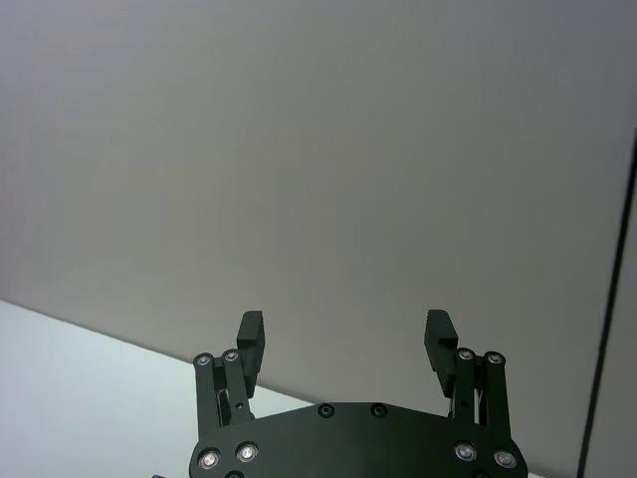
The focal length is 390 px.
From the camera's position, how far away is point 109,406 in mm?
462

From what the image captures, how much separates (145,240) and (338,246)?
0.876 feet

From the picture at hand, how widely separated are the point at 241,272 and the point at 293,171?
0.453ft

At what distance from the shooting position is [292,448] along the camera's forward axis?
0.11 meters

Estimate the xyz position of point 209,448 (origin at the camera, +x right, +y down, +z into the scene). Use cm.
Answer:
(-3.3, 6.2, 11.5)

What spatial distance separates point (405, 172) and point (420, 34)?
3.72 inches

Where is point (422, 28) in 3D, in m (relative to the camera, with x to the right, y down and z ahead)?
(0.067, -0.139, 0.256)

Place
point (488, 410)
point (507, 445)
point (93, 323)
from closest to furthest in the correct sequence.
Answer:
point (507, 445) < point (488, 410) < point (93, 323)

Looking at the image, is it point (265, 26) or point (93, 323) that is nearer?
point (265, 26)

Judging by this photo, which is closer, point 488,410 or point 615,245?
point 488,410

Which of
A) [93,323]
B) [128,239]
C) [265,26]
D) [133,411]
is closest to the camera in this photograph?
[265,26]

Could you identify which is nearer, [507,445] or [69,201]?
[507,445]

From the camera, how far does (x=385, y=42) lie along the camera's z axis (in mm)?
270

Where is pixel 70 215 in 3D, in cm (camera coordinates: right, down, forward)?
(-34.9, -3.2, 54.1)

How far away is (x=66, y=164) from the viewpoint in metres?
0.50

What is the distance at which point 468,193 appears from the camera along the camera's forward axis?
28.2 centimetres

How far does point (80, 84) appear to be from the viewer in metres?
0.43

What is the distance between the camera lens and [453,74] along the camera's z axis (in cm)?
25.8

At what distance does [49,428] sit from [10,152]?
1.255ft

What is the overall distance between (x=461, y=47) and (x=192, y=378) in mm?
467

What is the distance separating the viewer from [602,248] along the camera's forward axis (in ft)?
0.83

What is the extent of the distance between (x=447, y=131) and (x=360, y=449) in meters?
0.23

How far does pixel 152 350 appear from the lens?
569 mm
